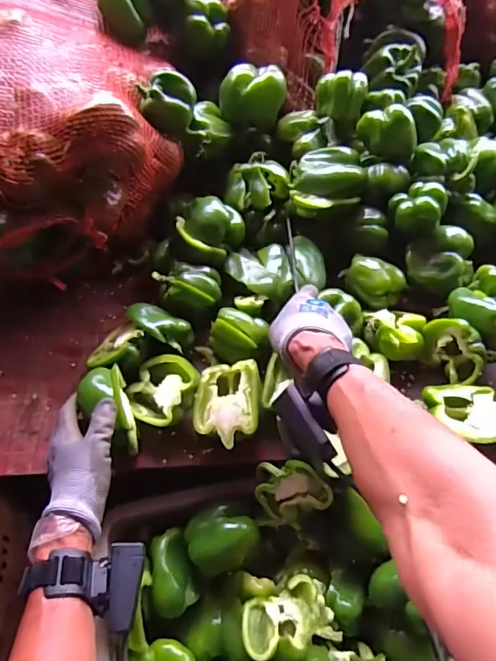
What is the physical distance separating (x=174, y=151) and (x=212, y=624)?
56.6 centimetres

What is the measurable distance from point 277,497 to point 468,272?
39.8 centimetres

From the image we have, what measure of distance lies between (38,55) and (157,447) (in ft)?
1.656

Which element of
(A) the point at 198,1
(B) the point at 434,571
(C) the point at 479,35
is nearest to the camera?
(B) the point at 434,571

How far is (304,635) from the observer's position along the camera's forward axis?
0.457m

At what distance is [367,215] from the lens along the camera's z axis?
0.653 m

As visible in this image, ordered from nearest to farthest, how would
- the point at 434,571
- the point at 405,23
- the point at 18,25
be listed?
the point at 434,571 → the point at 18,25 → the point at 405,23

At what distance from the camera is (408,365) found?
614 millimetres

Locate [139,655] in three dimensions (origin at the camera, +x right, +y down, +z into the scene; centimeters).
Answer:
(-10.9, 32.7, 47.3)

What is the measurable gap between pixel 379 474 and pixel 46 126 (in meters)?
0.493

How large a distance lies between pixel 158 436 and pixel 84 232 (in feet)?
0.833

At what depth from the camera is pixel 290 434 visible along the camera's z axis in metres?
0.532

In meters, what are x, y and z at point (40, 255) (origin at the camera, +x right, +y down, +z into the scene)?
(-0.249, -0.089, 0.564)

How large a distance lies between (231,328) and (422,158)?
1.211 feet

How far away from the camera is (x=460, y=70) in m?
0.856

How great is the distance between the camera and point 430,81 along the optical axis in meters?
0.817

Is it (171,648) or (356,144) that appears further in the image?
(356,144)

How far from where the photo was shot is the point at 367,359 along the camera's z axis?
557mm

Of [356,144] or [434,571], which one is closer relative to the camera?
[434,571]

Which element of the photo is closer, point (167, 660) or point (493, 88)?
point (167, 660)

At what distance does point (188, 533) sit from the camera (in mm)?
534

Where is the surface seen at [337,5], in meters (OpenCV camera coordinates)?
(0.134, -0.486, 0.703)

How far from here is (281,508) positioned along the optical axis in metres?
0.523
